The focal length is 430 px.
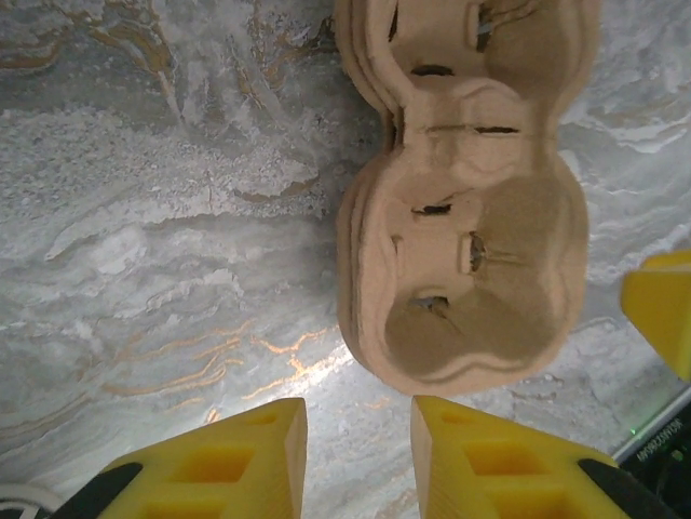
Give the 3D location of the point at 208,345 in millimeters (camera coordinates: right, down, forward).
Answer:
(-67, 40, 199)

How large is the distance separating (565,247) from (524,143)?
0.160 ft

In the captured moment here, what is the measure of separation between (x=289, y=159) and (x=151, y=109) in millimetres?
61

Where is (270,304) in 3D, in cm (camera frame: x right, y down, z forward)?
(-3.9, 2.1, 20.5)

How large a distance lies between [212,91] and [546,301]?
174 millimetres

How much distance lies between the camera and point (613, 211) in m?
0.262

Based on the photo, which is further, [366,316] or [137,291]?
[137,291]

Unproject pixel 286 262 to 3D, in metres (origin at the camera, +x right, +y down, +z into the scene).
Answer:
(-0.031, 0.001, 0.204)

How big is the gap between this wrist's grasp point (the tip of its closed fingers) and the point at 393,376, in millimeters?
73

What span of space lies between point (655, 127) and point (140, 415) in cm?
33.4

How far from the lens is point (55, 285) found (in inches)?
6.90

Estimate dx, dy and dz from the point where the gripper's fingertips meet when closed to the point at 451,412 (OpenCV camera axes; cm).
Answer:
(1.8, -0.6, -1.2)

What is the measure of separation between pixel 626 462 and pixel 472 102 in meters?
0.294

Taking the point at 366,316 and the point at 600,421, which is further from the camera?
the point at 600,421

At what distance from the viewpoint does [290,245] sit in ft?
0.667

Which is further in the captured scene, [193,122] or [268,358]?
[268,358]

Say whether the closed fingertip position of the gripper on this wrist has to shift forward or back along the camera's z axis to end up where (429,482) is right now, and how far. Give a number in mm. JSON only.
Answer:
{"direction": "back", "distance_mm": 20}

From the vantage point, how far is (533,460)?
6.5 cm

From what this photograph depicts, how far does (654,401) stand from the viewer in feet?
0.991

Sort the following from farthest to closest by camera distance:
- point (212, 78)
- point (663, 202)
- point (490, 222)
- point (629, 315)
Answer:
point (663, 202) → point (490, 222) → point (212, 78) → point (629, 315)

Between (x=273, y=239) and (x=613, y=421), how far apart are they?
26.8 centimetres

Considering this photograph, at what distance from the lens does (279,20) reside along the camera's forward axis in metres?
0.186

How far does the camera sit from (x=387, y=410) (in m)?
0.234

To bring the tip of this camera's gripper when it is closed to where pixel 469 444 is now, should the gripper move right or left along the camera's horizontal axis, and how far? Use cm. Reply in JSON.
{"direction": "right", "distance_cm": 1.8}

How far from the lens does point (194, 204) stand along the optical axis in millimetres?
187

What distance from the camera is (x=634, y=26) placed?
246 millimetres

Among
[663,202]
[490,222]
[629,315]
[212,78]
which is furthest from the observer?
[663,202]
